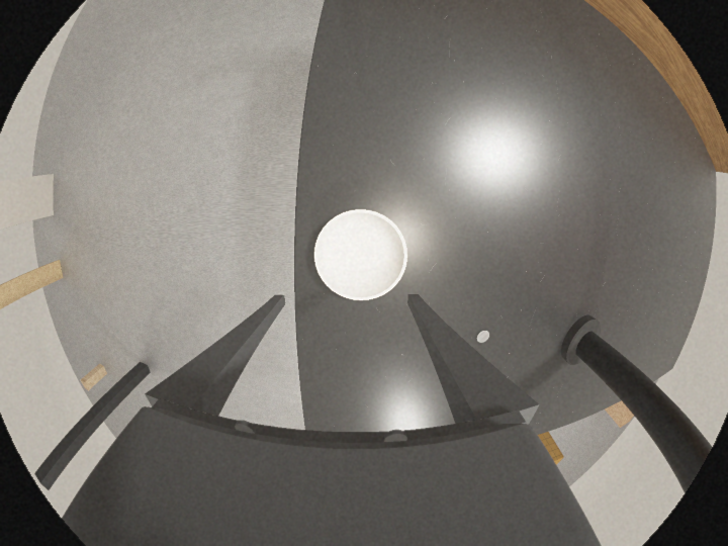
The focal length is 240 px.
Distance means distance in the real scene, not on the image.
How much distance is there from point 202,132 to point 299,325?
1.05m

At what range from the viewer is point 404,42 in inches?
7.27

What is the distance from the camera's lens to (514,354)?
0.30m

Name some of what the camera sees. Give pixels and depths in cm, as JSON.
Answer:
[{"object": "bowl", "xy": [360, 255], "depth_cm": 25.5}, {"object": "coin", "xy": [482, 336], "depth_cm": 28.6}]

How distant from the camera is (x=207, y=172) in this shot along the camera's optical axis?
32.86 inches

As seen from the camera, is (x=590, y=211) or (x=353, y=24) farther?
(x=590, y=211)

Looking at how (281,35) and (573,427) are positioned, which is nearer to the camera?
(281,35)

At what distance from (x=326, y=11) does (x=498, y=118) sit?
0.25m

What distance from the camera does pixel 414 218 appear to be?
0.810ft

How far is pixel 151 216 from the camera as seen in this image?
2.907 feet

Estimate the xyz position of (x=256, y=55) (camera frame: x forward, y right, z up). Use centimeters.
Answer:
(67.5, -46.9, 94.8)

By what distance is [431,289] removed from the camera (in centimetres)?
27.0

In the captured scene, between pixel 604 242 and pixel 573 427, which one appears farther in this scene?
pixel 573 427

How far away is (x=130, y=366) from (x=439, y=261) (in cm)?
235.1

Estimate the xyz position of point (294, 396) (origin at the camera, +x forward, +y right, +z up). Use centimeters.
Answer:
(116.8, -37.8, -67.6)

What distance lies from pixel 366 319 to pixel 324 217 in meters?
0.12

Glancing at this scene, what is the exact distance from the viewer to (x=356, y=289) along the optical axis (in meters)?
0.26

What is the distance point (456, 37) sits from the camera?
0.18 m
